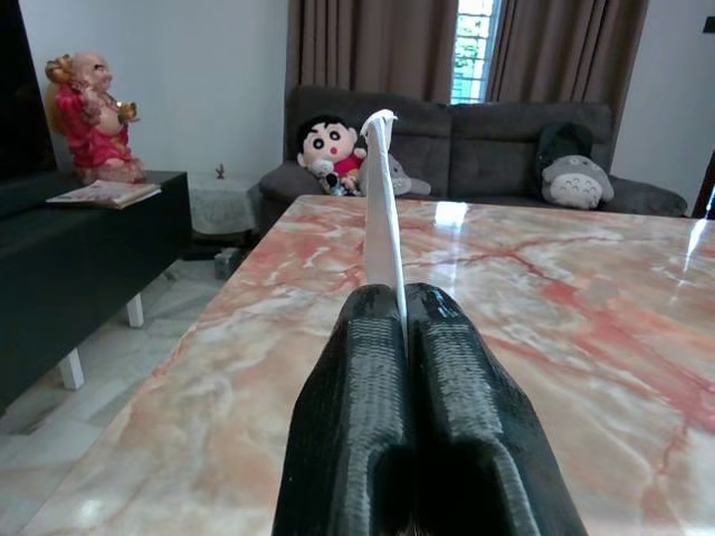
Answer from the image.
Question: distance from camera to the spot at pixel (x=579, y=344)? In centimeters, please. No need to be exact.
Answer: 39 centimeters.

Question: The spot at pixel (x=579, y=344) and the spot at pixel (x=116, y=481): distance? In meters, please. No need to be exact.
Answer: 0.36 meters.

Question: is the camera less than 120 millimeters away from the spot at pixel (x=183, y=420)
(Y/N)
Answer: N.

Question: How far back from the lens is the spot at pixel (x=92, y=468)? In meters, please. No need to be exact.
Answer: 0.25 meters.

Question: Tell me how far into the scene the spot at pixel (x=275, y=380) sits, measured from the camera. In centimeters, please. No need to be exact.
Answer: 33 centimeters.

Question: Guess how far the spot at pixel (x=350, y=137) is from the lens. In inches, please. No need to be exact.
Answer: 83 inches.

